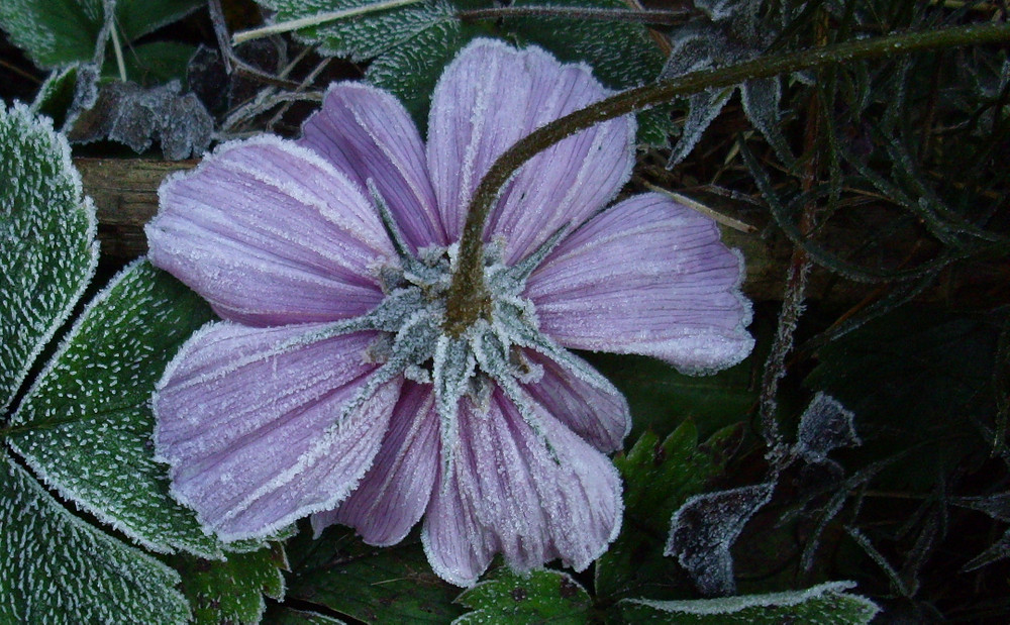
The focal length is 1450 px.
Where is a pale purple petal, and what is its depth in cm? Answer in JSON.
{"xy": [270, 235], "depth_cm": 17.9}
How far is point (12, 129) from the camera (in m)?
0.189
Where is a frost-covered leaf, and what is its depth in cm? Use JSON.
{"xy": [115, 409], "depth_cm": 19.1}
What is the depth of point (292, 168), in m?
0.181
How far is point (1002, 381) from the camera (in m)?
0.202
